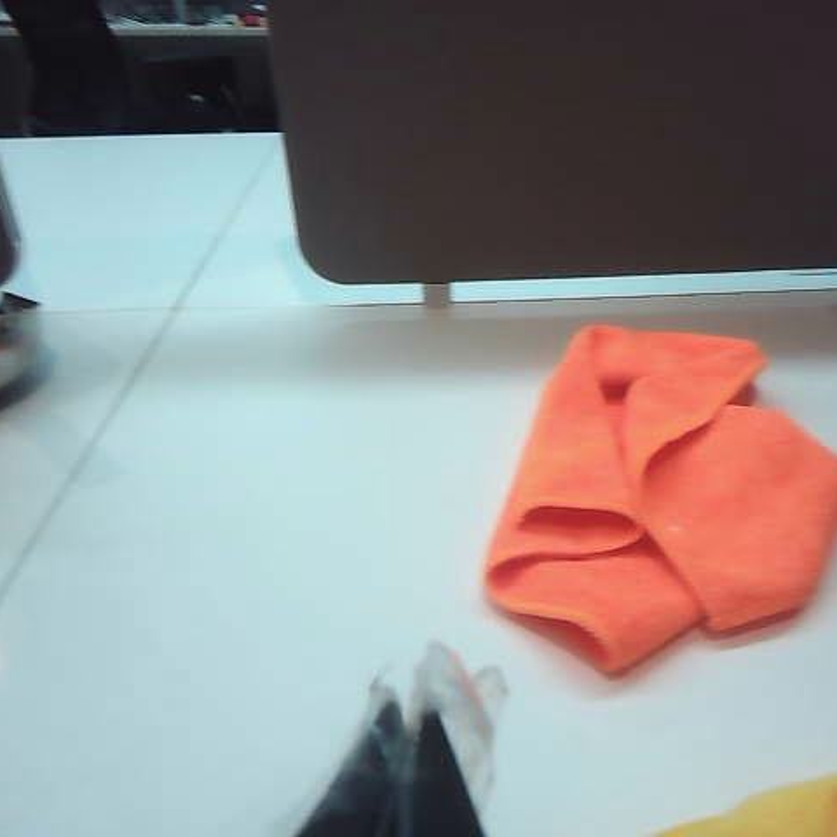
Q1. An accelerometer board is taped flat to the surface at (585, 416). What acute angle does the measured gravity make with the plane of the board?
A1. ~81°

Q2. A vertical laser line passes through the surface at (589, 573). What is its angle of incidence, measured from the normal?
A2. ~14°

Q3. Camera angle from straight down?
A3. ~60°

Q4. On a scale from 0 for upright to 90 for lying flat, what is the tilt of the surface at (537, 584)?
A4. ~74°

